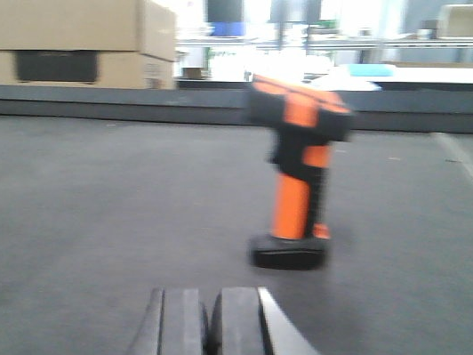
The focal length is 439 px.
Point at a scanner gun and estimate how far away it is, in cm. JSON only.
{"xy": [297, 178], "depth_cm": 42.2}
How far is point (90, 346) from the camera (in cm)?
34.6
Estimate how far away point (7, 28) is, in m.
1.155
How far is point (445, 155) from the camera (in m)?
0.789
